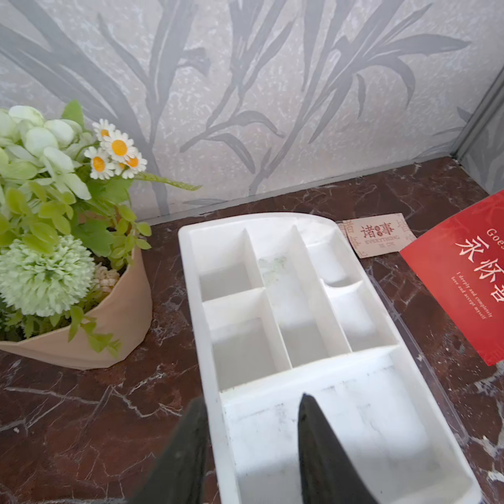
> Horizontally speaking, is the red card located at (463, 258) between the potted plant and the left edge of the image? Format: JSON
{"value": "no"}
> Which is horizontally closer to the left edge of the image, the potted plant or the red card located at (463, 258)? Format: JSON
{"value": "the potted plant"}
